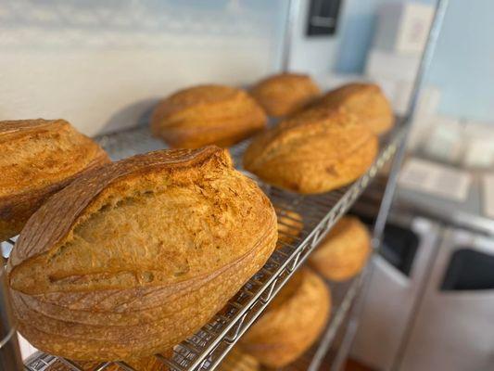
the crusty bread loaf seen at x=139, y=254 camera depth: 0.46 m
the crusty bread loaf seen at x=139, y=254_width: 0.15 m
